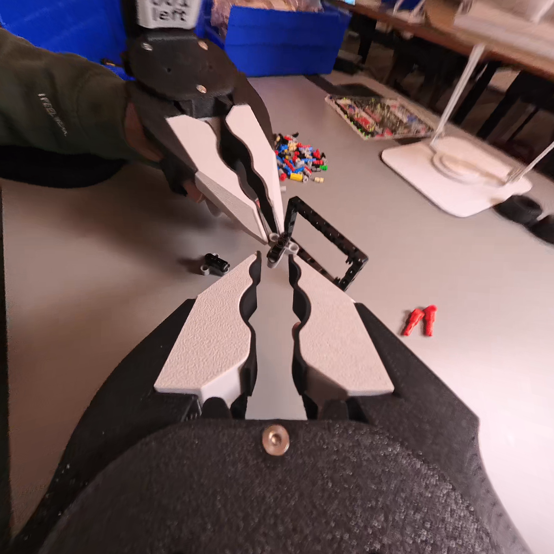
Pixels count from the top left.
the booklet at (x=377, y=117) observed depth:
47.3 centimetres
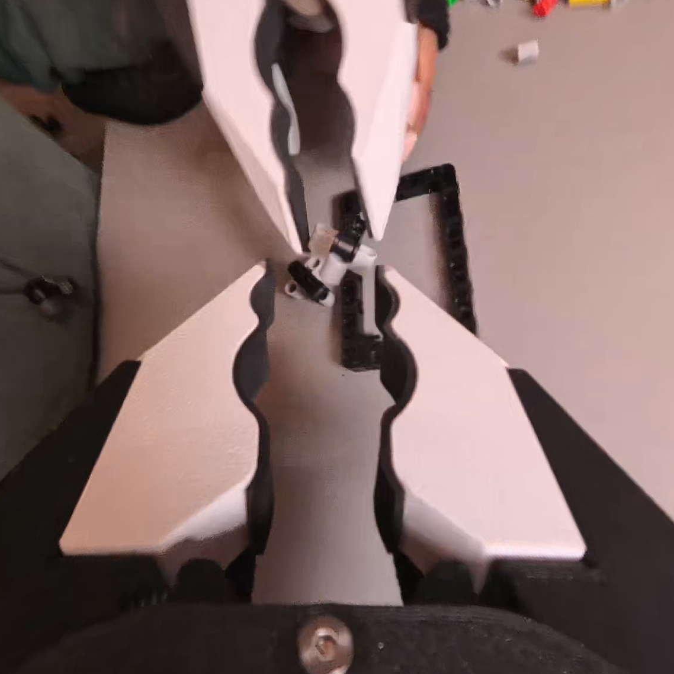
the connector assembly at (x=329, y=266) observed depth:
15.3 centimetres
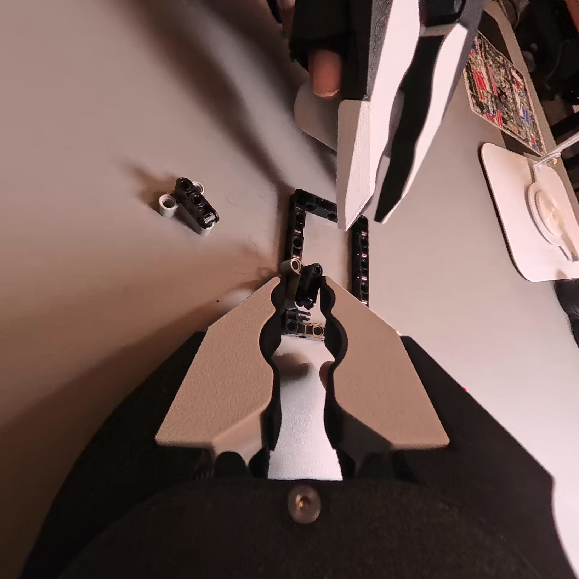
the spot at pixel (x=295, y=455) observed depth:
13.6 centimetres
